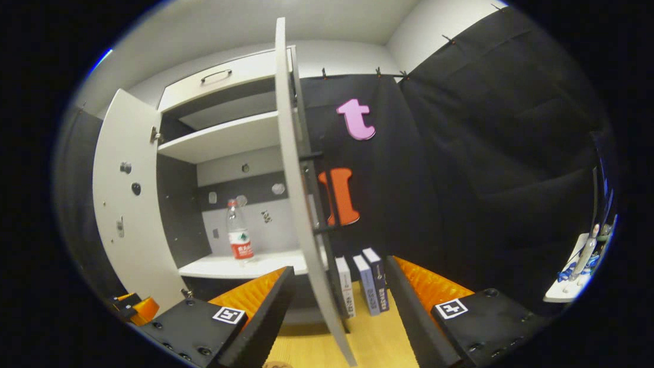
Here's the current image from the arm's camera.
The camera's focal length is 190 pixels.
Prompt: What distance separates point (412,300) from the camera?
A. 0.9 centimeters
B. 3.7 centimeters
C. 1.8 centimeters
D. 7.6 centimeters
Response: D. 7.6 centimeters

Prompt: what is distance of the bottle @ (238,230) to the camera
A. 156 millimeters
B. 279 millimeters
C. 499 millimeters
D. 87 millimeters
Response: C. 499 millimeters

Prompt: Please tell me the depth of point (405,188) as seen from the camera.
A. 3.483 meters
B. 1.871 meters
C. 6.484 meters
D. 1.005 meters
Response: D. 1.005 meters

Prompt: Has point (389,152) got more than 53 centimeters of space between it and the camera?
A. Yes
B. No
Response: A. Yes

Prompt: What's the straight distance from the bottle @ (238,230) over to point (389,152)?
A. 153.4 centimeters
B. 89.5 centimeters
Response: B. 89.5 centimeters

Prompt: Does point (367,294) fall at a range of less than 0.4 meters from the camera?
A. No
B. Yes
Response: A. No

